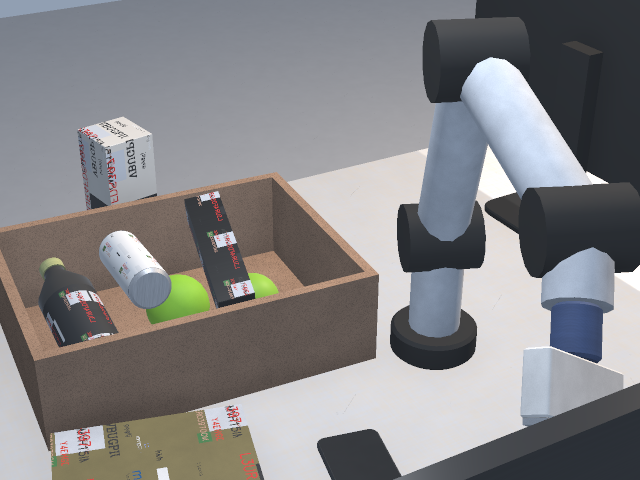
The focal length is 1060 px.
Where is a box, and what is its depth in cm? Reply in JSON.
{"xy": [218, 250], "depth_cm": 128.8}
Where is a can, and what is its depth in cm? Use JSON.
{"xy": [135, 270], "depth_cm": 124.0}
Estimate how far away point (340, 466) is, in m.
1.11
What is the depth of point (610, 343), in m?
1.32
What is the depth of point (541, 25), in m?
1.52
